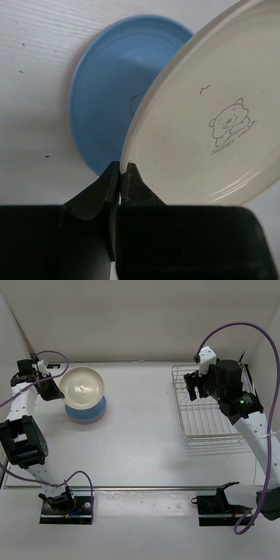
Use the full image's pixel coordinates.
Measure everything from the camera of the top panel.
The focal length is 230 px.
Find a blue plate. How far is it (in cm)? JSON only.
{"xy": [106, 87], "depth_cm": 26.4}
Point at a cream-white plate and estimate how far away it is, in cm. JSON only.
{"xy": [229, 116], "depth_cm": 16.8}
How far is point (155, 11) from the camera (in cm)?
27.1
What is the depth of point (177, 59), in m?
0.11
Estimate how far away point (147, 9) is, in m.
0.27
